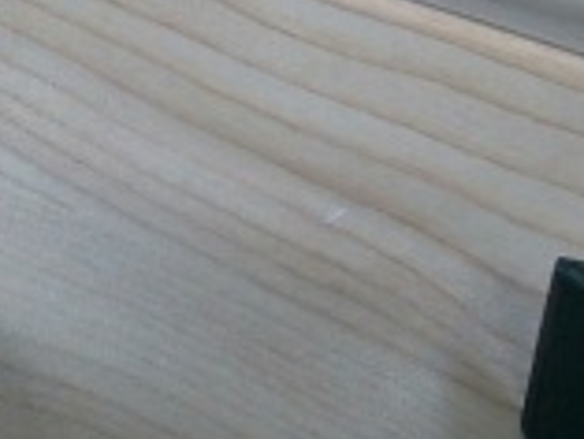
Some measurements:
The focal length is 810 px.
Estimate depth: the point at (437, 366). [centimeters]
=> 12.4 centimeters or so.
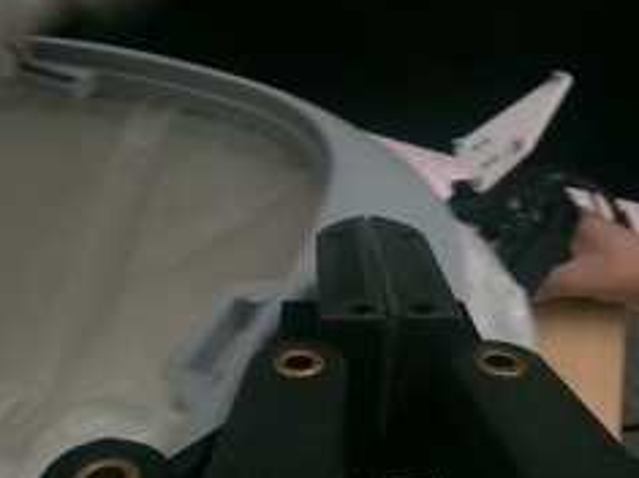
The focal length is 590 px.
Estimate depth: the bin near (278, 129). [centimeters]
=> 19.5 centimeters or so.
